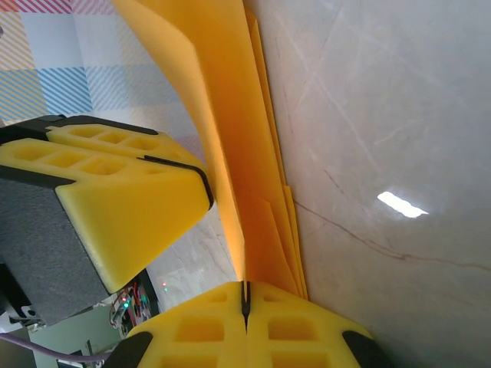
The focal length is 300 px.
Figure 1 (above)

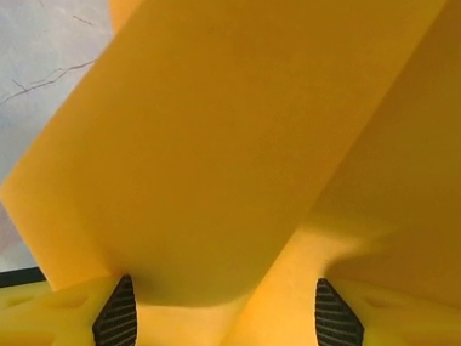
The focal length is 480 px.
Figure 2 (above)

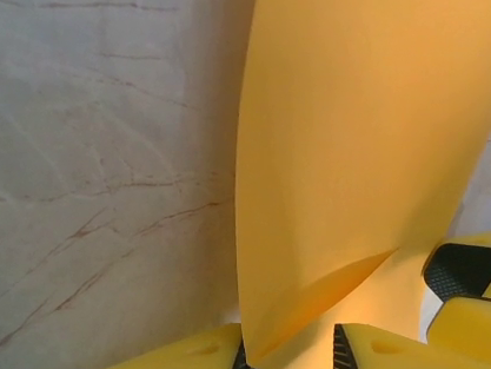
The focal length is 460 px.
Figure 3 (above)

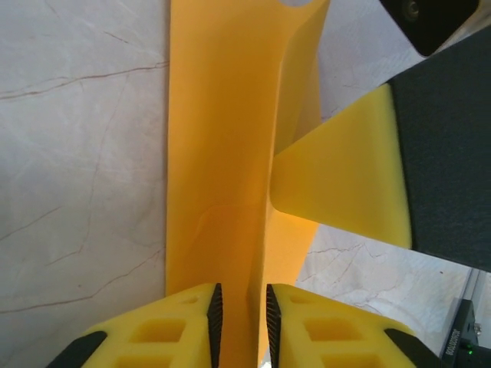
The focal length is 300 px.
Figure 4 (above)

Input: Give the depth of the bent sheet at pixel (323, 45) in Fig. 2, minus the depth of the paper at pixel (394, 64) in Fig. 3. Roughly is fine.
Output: -3 centimeters
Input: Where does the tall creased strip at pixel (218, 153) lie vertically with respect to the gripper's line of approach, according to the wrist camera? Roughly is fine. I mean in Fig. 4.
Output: 4 centimeters up
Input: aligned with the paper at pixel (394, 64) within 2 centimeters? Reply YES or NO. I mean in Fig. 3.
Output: NO
